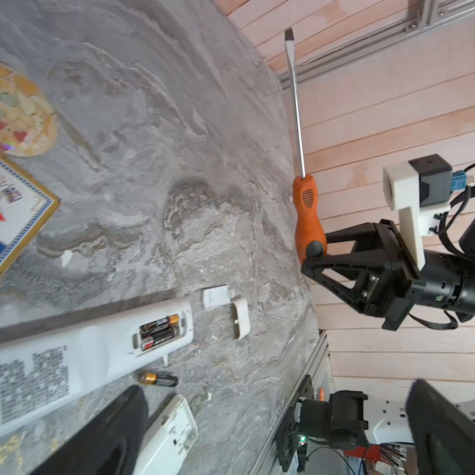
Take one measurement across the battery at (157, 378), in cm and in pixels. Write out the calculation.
Real span: about 4.1 cm
Opposite edges: (139, 377), (178, 380)
Span in the image = sqrt((178 - 139)^2 + (380 - 377)^2) = 39 px
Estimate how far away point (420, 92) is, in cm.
68.2
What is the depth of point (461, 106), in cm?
65.4
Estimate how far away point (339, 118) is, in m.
0.77
